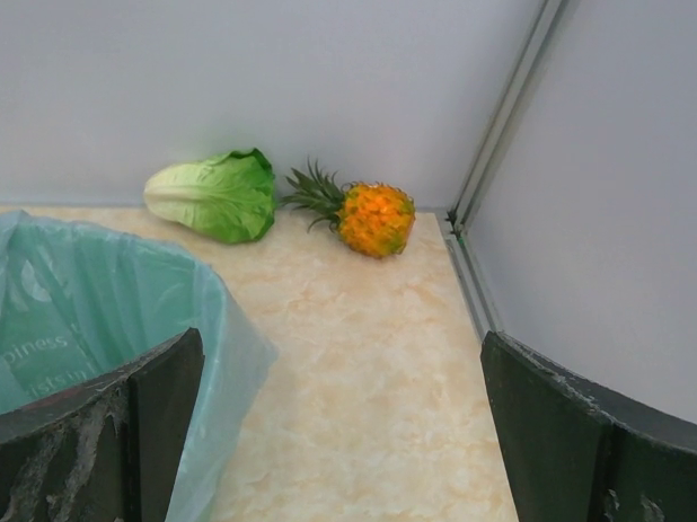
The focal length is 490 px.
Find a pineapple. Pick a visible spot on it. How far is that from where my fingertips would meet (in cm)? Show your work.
Where the fingertips would meet: pixel (341, 341), depth ≈ 14.9 cm
Pineapple: pixel (365, 211), depth ≈ 65.3 cm
Ahead = object depth - fingertip depth = 65.3 - 14.9 = 50.4 cm
Right of the fingertips ≈ 1.9 cm
Down from the fingertips ≈ -10.4 cm
Distance = sqrt(ahead^2 + right^2 + down^2) = sqrt(50.4^2 + 1.9^2 + (-10.4)^2) = 51.5 cm
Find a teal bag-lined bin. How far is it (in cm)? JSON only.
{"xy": [26, 301], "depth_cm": 35.1}
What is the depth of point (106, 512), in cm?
8.9
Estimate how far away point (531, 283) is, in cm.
66.6
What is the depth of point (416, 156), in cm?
74.1
